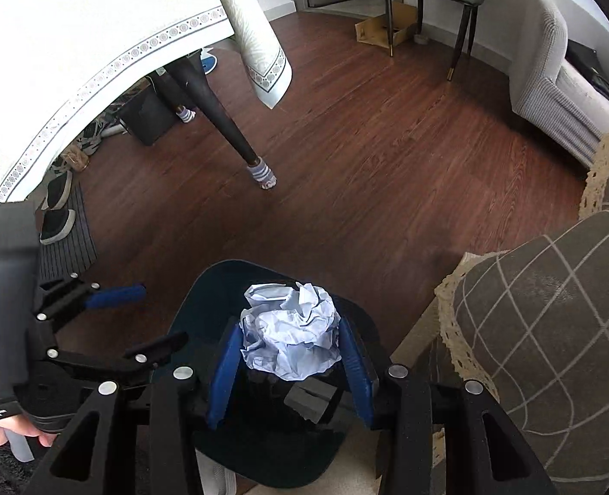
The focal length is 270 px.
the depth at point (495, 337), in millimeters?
Roughly 128 millimeters

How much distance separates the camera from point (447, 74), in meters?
Roughly 0.85 meters

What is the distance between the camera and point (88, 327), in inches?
Roughly 23 inches

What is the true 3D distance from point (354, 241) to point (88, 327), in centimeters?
Roughly 82 centimeters

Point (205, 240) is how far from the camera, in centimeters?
Roughly 65 centimeters

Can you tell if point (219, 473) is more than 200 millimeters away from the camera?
Yes

